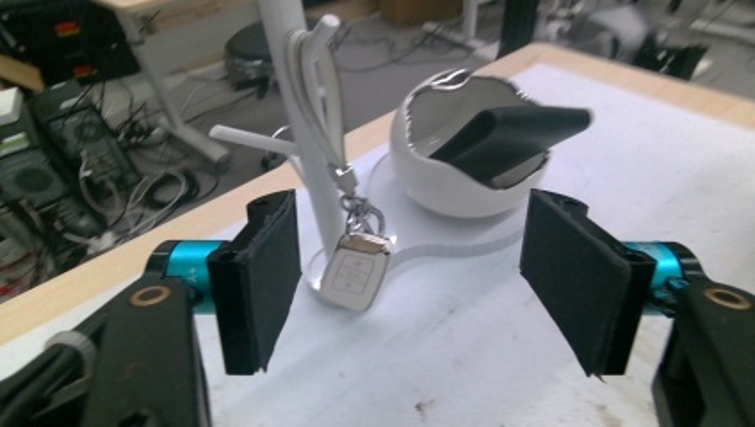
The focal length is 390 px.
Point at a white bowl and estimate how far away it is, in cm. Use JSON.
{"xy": [462, 191], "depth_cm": 29.0}
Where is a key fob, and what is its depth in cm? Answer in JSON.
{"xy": [355, 276], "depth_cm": 26.9}
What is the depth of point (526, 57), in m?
0.615
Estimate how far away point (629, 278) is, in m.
0.068
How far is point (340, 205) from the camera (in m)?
0.260
